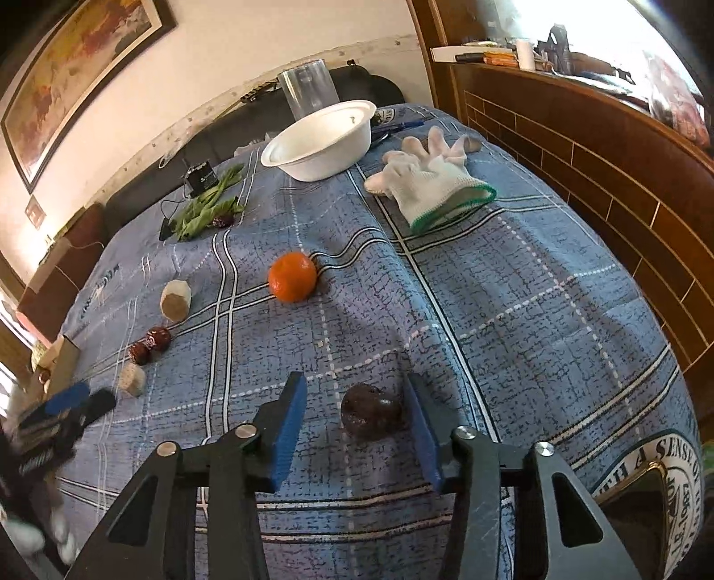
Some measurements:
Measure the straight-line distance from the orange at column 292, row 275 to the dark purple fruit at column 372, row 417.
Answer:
0.099 m
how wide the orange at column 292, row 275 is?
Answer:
0.034 m
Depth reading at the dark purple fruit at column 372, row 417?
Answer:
0.109 m
